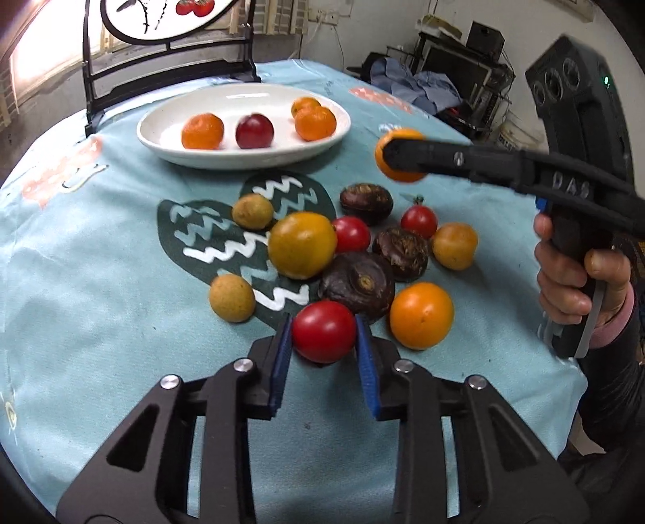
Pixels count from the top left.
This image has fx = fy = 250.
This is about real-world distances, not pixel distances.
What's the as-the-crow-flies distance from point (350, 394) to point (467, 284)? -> Roughly 127 mm.
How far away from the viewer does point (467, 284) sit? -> Somewhere near 173 mm.
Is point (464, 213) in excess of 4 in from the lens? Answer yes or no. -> yes
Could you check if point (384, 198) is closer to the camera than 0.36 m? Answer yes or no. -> yes
